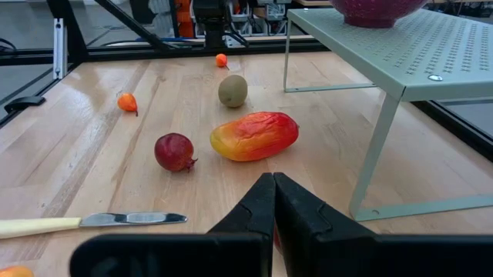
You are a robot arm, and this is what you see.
hand lateral shift for the mango at (254, 136): 3 millimetres to the left.
the mango at (254, 136) approach depth from the fingertips: 204 millimetres.
